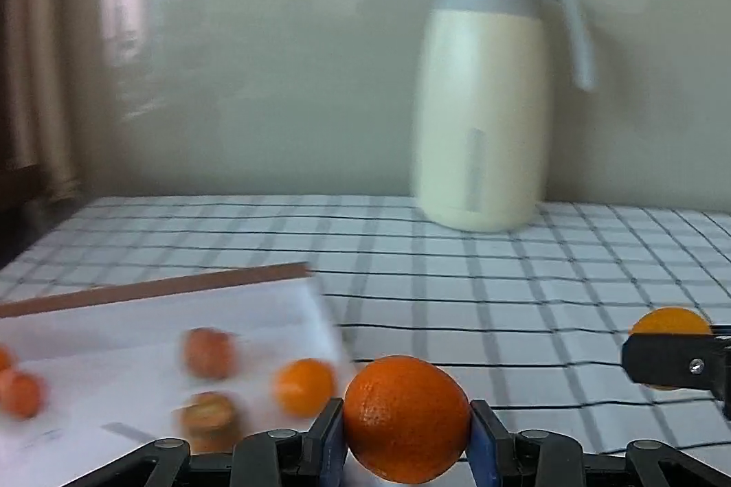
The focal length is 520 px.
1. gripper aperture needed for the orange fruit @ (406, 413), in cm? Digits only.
3.3
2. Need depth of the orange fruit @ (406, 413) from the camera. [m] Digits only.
0.126
